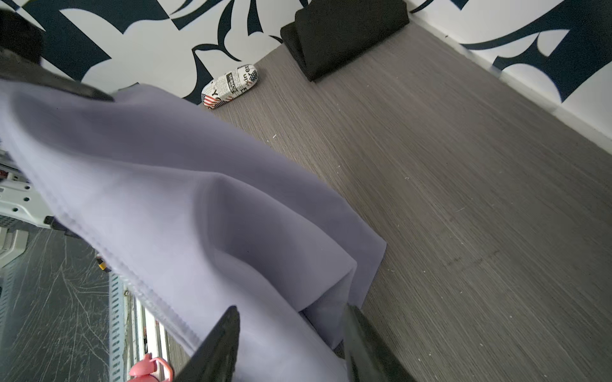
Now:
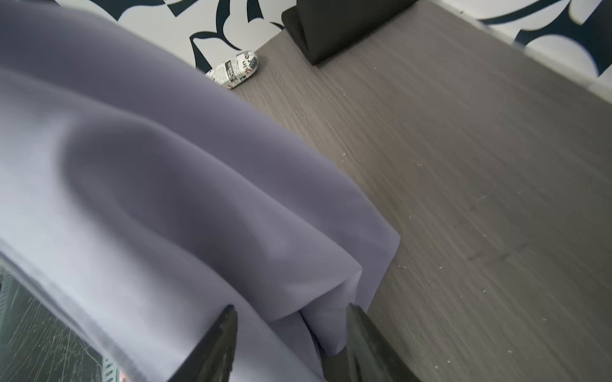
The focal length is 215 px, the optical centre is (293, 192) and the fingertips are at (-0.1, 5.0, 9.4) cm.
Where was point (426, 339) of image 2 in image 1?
[410, 335]
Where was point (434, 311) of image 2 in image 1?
[418, 310]
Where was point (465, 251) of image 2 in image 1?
[445, 257]
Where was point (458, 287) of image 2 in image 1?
[438, 289]
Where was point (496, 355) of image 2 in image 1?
[469, 348]
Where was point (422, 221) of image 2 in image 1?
[408, 230]
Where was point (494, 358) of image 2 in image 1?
[468, 350]
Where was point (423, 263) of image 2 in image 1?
[409, 268]
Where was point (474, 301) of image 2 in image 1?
[452, 301]
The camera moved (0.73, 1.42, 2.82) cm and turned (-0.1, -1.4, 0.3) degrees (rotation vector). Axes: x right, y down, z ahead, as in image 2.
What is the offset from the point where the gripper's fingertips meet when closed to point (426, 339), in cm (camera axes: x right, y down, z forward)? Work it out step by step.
Same point in image 1: (410, 335)
Lens distortion: small
With the camera's turn undone = (410, 335) rotated by (0.1, 1.4, -0.3) degrees = (418, 336)
Parallax in x = 418 - 426 = -8 px, too small to triangulate
Depth ≈ 24.4 cm
Right of the camera ≈ 15.2 cm
Down from the camera ≈ 15.7 cm
Offset = (right, down, depth) - fingertips = (15.2, 15.7, 24.4) - (-0.1, 5.0, 9.4) = (15.3, 10.7, 15.0) cm
Between the fingers? no
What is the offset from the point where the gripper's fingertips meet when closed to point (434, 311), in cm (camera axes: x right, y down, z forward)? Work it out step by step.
Same point in image 1: (418, 310)
Lens distortion: small
With the camera's turn undone = (418, 310) rotated by (0.1, 1.4, -0.3) degrees = (426, 311)
Parallax in x = 426 - 434 = -8 px, too small to triangulate
Depth ≈ 25.0 cm
Right of the camera ≈ 16.6 cm
Down from the camera ≈ 13.0 cm
Offset = (right, down, depth) - fingertips = (16.6, 13.0, 25.0) - (-0.1, 5.0, 9.4) = (16.7, 8.0, 15.6) cm
Between the fingers? no
